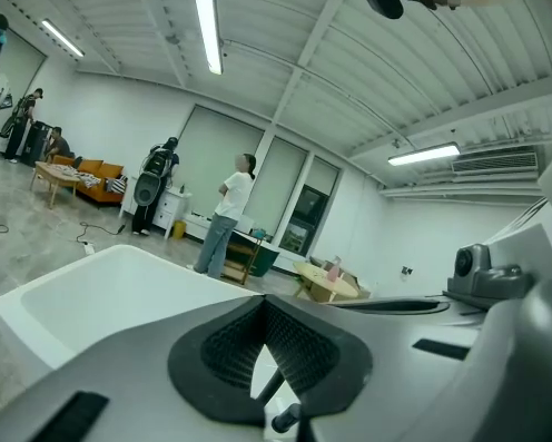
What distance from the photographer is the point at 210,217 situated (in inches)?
122.51

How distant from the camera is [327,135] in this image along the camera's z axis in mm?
3016

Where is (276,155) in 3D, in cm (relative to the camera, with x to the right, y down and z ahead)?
(2.5, -132.7, 325.4)

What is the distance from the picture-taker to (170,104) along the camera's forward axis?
253.0 cm

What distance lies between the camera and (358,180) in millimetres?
3604

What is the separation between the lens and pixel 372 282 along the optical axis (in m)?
3.446

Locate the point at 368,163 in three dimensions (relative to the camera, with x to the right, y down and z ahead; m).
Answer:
(1.969, -1.198, 3.233)

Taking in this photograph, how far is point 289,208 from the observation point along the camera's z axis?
3.354 m

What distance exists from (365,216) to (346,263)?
1159 millimetres

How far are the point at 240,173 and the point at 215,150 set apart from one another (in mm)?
1649

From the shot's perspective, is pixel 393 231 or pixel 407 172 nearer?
pixel 407 172

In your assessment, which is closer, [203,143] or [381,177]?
[203,143]

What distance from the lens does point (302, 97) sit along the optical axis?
2.221m

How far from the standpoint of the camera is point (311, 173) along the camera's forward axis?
11.297 feet

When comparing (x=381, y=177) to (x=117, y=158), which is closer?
(x=117, y=158)

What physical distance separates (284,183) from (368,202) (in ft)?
6.773

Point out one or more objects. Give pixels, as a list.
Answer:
- black knob (285,419)

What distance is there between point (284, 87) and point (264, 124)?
1.014 m
